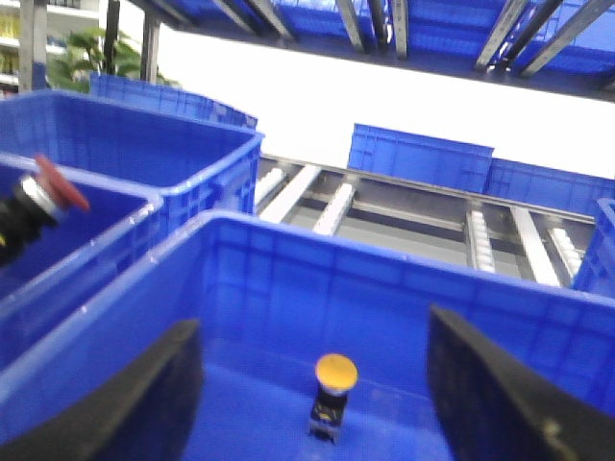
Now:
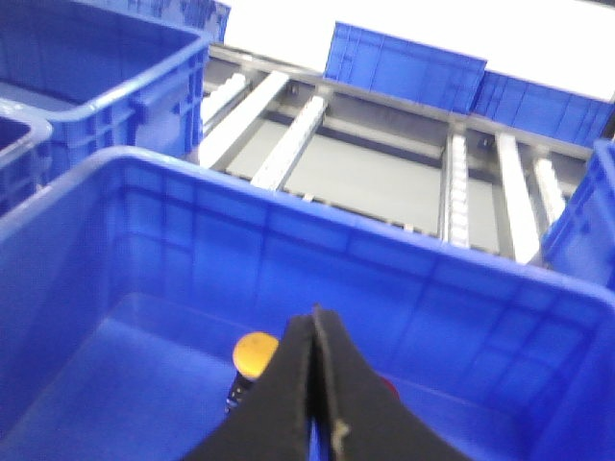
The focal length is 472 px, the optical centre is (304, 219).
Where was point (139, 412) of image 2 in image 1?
[234, 432]
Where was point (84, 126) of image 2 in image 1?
[180, 200]
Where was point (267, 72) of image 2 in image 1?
[301, 165]
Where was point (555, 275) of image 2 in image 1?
[577, 291]
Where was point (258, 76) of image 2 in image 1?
[293, 169]
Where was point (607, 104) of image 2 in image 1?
[611, 180]
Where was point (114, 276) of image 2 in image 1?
[203, 321]
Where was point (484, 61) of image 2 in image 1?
[491, 149]
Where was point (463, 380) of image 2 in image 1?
hidden
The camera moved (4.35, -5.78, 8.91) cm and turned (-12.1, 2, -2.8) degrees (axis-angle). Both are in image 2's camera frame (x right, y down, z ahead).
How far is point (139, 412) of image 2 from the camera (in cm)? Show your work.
Same point in image 1: (234, 432)
Lens distortion: small
Corrected for the turn = (234, 432) rotated by (12.1, -2, 2.8) degrees = (215, 318)
Disparity in y = 318 - 412 = -94 px
Pixels from centre = 318 - 219 = 99 px
Depth = (focal length × move down - pixels from centre × move ahead) / disparity = (472 × (-5.78) - 99 × 8.91) / (-94) = (-2728.16 - 882.09) / (-94) = -3610.25 / (-94) = 38.4 cm
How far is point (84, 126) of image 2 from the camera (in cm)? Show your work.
Same point in image 1: (180, 200)
Lens distortion: small
Corrected for the turn = (180, 200) rotated by (12.1, -2, 2.8) degrees = (161, 90)
Disparity in x = 161 - 84 = 77 px
Pixels from centre = 161 - 304 = -143 px
Depth = (focal length × move right - pixels from centre × move ahead) / disparity = (472 × 4.35 - (-143) × 8.91) / 77 = (2053.2 - (-1274.13)) / 77 = 3327.33 / 77 = 43.2 cm
